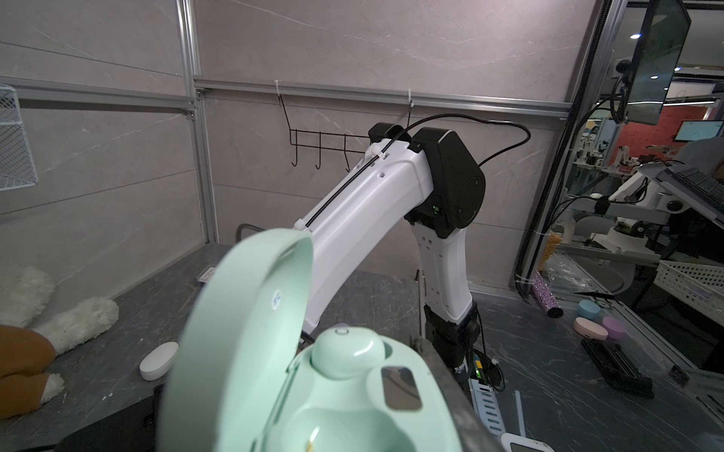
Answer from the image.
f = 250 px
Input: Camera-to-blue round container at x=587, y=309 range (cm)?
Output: 65.8 centimeters
